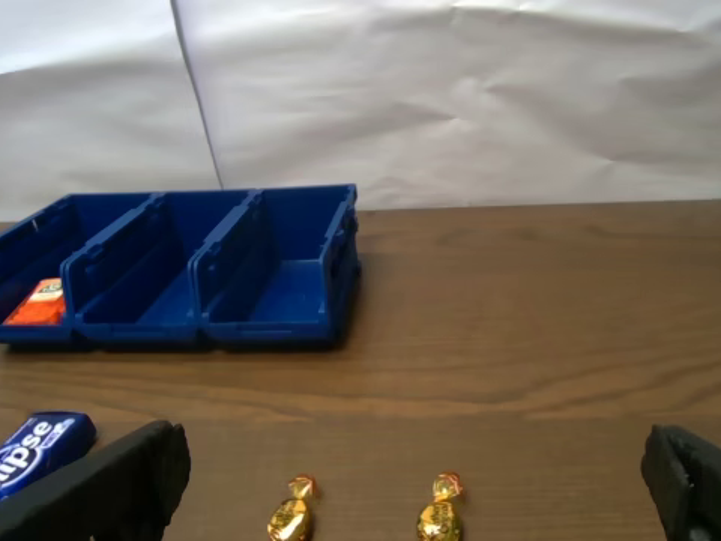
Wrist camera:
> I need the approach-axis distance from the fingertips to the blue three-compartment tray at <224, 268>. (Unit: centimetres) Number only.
27.1
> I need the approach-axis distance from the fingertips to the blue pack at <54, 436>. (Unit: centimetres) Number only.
13.4
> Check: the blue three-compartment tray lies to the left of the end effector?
Yes.
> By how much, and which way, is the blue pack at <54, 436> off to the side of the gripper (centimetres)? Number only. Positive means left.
+22.3
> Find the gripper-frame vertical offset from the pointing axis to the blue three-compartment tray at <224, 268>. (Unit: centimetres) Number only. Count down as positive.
+10.7
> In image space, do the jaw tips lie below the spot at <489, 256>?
Yes.
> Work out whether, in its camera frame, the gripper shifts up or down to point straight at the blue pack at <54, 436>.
down
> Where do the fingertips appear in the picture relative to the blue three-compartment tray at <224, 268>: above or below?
Below.
